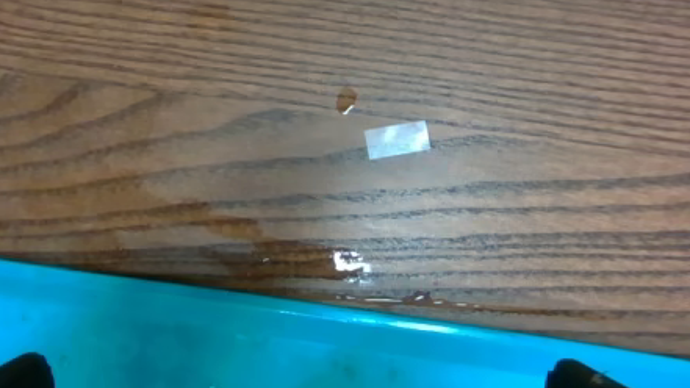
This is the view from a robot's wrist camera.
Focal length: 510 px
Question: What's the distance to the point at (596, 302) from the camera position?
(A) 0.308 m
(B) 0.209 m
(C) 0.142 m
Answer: (B)

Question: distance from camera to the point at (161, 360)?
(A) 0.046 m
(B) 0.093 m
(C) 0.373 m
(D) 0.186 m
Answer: (D)

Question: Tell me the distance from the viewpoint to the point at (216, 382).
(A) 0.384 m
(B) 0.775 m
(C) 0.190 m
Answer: (C)

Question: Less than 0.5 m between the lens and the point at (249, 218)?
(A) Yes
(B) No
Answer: (A)

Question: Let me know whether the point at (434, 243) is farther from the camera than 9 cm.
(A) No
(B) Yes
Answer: (B)

